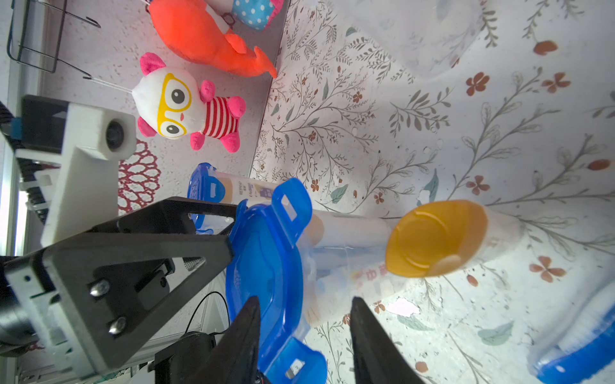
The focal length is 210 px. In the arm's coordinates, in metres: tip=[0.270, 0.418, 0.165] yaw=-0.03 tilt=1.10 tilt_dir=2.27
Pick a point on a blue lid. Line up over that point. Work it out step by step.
Blue lid: at (263, 271)
Where the gripper would land: (444, 283)
Error right in the image ~ -0.037 m
Error up in the image ~ 0.013 m
Image right, in the arm's axes = (cos(yaw), sin(yaw)) = (cos(-0.03), sin(-0.03)) = (1.000, -0.030)
Image up, in the arm's axes = (-sin(yaw), cos(yaw)) = (0.030, 1.000)
Move = error right * image right + error up * image up = -0.037 * (1.000, -0.030) + 0.013 * (0.030, 1.000) = (-0.037, 0.014) m
Goal = tip + move = (0.270, 0.418) + (-0.037, 0.014) = (0.233, 0.432) m
Distance to move = sqrt((-0.037)**2 + 0.014**2) = 0.040 m
Lined up before the move (within 0.02 m)? 0.040 >= 0.02, so no
